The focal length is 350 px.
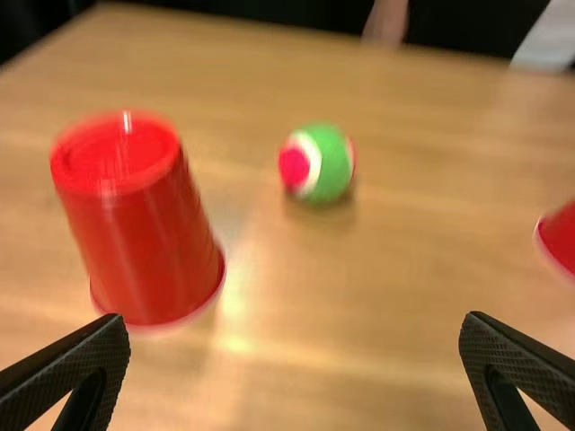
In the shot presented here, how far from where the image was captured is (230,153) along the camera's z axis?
34.2cm

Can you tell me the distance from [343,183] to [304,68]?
9.63 inches

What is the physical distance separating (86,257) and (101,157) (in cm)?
6.3

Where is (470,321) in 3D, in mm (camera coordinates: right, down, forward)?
(40, 24, 78)

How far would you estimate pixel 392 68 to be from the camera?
491 mm

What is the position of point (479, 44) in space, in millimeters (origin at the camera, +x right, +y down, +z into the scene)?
(320, -287, 589)

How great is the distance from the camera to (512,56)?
0.59 meters

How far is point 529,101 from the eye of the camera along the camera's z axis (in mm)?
467

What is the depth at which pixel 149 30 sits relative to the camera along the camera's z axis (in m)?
0.50

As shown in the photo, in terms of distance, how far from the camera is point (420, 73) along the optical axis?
1.609 feet

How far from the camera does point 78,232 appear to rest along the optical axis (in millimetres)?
177

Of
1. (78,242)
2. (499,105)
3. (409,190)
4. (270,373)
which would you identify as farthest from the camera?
(499,105)

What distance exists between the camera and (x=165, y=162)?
17.0 cm

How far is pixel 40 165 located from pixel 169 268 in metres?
0.20

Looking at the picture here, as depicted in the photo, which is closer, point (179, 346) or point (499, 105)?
point (179, 346)

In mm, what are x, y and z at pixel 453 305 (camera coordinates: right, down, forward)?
(118, 66, 253)

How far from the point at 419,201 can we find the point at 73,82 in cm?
40.2

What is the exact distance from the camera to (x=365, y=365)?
21.9 centimetres

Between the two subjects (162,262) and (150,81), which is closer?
(162,262)

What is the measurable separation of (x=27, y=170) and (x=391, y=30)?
585 millimetres

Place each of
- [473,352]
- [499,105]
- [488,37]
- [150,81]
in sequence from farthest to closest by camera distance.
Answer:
[488,37] → [499,105] → [150,81] → [473,352]

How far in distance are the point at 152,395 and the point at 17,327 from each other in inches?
3.88

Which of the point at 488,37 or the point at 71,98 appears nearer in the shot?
the point at 71,98
